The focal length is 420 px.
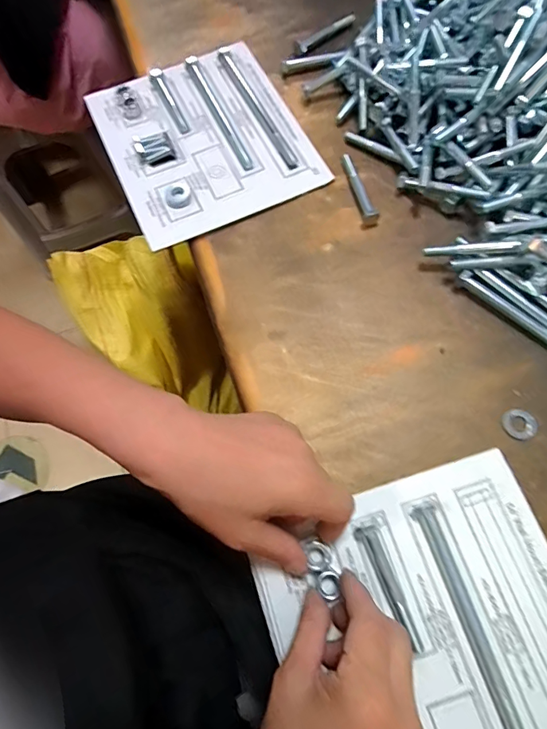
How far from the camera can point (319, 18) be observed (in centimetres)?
51.2

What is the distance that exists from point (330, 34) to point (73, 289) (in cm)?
65.5

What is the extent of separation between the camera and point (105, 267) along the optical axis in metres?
0.90

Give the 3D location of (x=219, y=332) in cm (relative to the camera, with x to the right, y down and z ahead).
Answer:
(-4.7, -2.8, 37.2)

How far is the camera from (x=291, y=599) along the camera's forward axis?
0.28 m

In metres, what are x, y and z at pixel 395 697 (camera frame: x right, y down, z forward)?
(0.058, 0.160, 0.203)

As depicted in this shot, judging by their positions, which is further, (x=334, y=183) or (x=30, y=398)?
(x=334, y=183)

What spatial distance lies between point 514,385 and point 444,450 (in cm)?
7.9

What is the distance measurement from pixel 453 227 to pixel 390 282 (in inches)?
3.46

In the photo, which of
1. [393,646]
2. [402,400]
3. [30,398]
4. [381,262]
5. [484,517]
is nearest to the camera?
[393,646]

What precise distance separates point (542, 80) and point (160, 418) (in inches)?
17.04

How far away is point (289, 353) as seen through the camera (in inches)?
14.34

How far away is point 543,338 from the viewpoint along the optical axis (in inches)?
13.76

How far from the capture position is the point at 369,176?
16.55 inches

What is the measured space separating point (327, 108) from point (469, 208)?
18.9 centimetres

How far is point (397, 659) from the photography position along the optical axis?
22.1 cm

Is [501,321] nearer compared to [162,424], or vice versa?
[162,424]

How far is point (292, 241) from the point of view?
39.6 centimetres

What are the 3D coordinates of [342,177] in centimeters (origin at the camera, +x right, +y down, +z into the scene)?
(6.8, -18.5, 41.7)

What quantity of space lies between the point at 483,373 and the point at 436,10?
39.1cm

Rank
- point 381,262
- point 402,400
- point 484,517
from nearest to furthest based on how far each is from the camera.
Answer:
point 484,517
point 402,400
point 381,262

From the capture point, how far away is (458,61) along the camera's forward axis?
0.40m

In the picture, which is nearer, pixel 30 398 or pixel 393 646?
pixel 393 646
